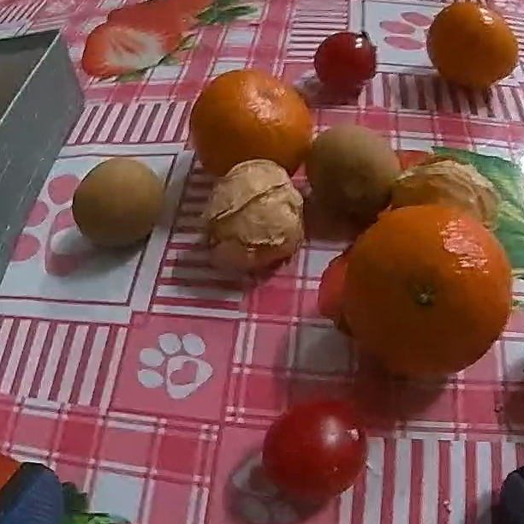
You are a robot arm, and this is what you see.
With y measured upward from the image's bottom edge, which of the cherry tomato at x=318, y=443 or the small round tomato at x=347, y=56 comes first when sorting by y descending?
the small round tomato
Which way do you tap the small round tomato at x=347, y=56, left or right in this view, to close the gap between it and the green-brown round fruit at x=118, y=199?
left
To tow the small round tomato at x=347, y=56 toward the nearer side edge of the picture, do you pull it right?
yes
If the cherry tomato at x=318, y=443 rolls and bumps the green-brown round fruit at x=118, y=199, does the green-brown round fruit at x=118, y=199 get pushed left or right as the camera sees it?
left
If the cherry tomato at x=318, y=443 is ranked as less distant from the camera than the small round tomato at x=347, y=56, is that ranking wrong or correct?
correct
